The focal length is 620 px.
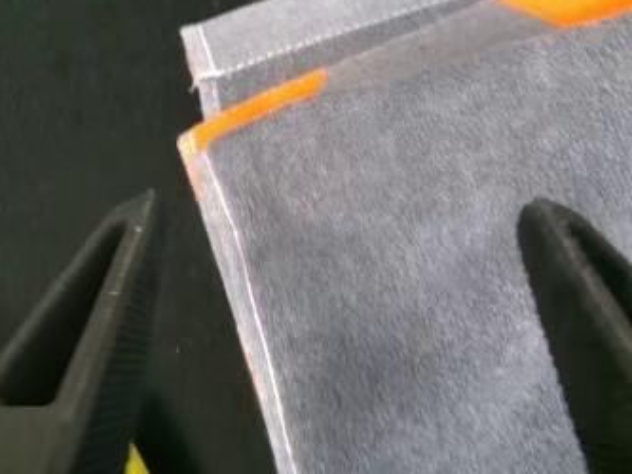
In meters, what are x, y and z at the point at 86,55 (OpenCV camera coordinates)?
(-0.079, -0.062, 0.206)

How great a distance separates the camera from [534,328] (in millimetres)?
196

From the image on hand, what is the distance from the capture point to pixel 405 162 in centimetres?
19.8

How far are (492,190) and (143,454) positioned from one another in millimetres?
141

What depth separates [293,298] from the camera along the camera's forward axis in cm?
19.9

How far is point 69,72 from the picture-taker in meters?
0.206

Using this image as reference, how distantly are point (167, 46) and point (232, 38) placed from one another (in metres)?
0.023

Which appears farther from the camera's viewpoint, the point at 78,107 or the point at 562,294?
the point at 78,107

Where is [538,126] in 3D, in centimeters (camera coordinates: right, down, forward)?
(7.0, -3.5, 19.8)

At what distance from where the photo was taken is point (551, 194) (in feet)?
0.645

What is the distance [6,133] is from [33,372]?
14.9 cm

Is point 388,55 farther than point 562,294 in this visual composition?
Yes

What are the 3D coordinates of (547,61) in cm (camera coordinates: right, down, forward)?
(7.4, -5.6, 19.8)

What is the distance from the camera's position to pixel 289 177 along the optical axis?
0.644 ft

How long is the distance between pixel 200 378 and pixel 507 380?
0.098m

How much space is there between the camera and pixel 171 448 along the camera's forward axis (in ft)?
0.647

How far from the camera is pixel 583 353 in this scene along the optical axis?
0.099 m

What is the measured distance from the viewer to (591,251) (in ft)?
0.354

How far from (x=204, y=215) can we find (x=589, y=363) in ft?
0.433

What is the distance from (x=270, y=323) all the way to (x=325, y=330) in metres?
0.018

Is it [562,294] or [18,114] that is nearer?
[562,294]
